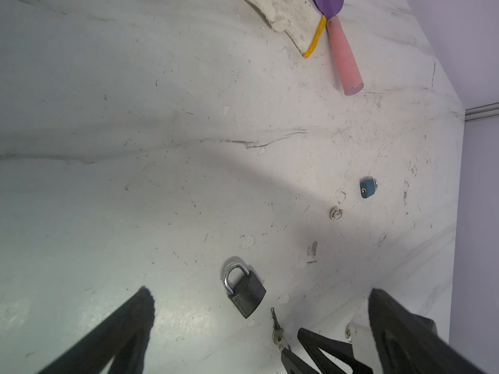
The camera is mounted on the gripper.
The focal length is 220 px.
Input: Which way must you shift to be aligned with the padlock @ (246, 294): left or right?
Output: left
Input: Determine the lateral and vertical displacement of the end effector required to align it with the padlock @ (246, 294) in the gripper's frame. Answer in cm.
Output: left: 1.5, down: 10.2
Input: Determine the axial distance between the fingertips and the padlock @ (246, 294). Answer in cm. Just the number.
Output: 8.1
